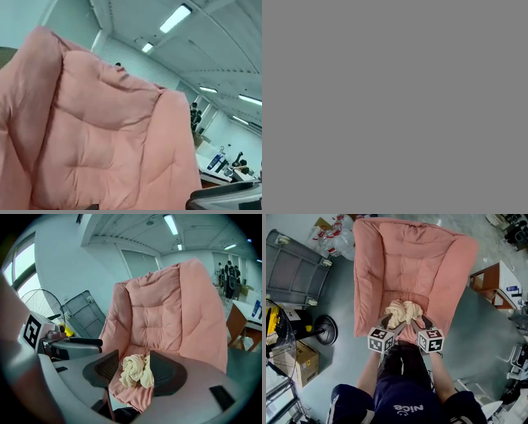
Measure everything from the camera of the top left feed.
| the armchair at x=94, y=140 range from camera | 40.3 cm |
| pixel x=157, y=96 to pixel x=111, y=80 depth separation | 10.6 cm |
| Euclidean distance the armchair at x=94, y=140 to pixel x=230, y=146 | 608.4 cm |
